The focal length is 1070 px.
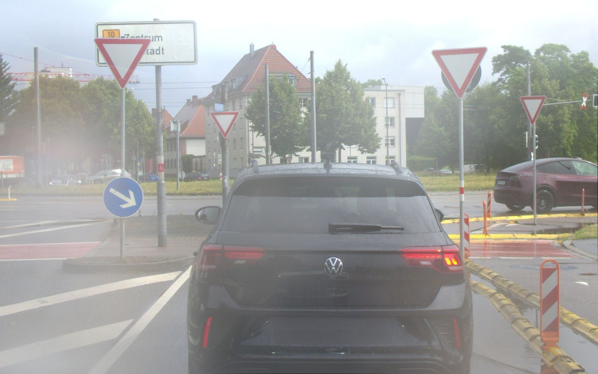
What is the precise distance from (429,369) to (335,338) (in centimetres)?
56

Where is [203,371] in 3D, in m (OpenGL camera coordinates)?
(-0.53, -1.07, -6.13)

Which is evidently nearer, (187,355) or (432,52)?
(187,355)

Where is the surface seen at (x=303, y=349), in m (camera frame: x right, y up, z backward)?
(0.04, -0.94, -6.08)

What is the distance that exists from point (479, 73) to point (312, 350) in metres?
10.2

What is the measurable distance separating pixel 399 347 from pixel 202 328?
1.13 m

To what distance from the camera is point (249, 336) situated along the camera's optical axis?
610cm

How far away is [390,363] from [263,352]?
72 cm

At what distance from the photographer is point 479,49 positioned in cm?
1574

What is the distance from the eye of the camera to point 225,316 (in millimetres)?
6115

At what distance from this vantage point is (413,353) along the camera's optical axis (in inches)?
240

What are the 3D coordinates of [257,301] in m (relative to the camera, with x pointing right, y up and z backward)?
(-0.23, -0.67, -6.11)

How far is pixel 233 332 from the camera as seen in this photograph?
6063mm

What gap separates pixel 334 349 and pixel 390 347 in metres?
0.34

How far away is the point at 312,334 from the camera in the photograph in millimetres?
6005

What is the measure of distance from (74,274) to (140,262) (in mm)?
9551

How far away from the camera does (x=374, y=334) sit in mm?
5981

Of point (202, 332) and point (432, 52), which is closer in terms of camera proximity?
point (202, 332)

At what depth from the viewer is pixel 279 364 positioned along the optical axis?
19.9 ft

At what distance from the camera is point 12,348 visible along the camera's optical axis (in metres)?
9.07

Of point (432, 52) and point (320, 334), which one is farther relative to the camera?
point (432, 52)
